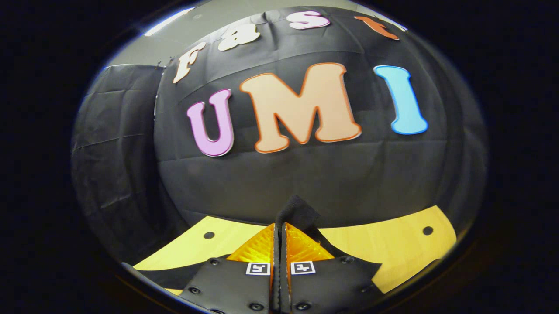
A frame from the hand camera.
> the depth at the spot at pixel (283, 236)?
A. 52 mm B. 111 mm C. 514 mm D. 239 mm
B. 111 mm
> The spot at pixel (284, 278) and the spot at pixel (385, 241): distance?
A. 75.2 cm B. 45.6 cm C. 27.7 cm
B. 45.6 cm
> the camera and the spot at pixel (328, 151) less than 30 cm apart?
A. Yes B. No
B. No
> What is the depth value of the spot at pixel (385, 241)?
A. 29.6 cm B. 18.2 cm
A. 29.6 cm
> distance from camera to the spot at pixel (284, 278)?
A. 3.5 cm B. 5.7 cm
B. 5.7 cm
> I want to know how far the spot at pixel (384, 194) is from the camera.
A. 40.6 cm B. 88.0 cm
A. 40.6 cm
